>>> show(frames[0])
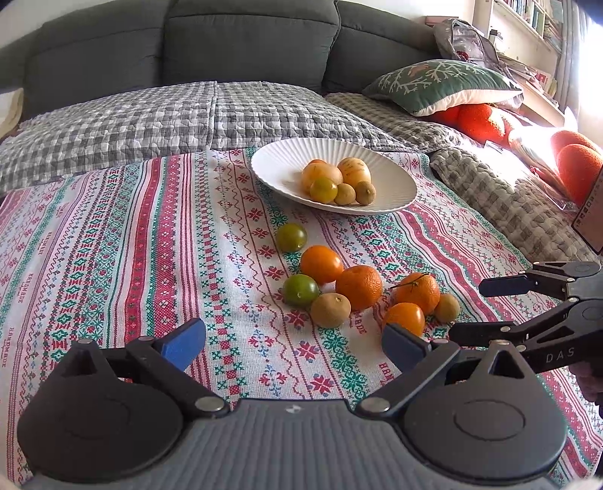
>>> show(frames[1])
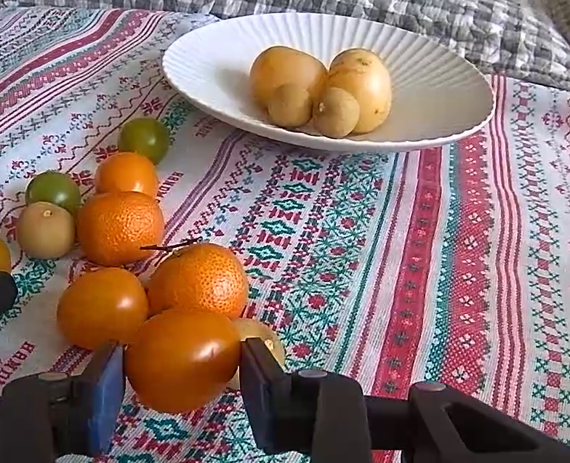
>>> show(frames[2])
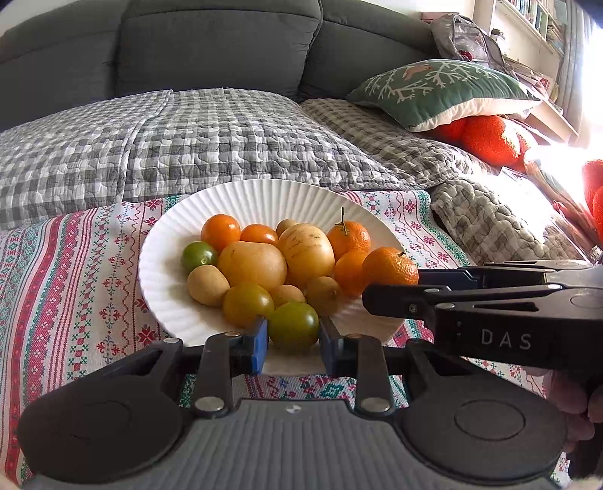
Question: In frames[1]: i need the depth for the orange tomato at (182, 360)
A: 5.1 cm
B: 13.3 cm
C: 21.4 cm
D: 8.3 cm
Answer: B

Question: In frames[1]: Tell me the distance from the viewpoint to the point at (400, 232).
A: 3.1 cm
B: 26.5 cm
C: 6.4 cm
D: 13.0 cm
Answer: B

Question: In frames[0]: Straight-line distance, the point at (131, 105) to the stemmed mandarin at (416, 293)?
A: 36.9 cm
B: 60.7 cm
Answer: B

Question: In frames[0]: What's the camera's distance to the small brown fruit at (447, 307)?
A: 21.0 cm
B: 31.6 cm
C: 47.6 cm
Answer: A

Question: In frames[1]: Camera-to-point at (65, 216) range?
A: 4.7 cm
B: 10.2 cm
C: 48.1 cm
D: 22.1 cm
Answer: D

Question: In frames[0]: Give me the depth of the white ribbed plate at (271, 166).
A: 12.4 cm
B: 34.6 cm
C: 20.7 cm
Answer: B

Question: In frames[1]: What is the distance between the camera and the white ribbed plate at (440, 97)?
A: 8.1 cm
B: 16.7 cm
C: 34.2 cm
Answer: C

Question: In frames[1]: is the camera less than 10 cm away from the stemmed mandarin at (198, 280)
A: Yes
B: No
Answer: B

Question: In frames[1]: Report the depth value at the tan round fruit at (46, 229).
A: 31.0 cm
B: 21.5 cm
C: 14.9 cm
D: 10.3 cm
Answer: B

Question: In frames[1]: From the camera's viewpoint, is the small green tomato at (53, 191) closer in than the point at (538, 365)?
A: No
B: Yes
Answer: A

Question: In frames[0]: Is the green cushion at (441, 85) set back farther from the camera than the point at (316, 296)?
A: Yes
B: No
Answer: A

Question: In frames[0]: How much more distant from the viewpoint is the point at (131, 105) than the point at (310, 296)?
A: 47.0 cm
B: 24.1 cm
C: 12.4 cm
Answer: B

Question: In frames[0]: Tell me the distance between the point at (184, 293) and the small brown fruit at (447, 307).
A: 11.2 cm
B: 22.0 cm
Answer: B

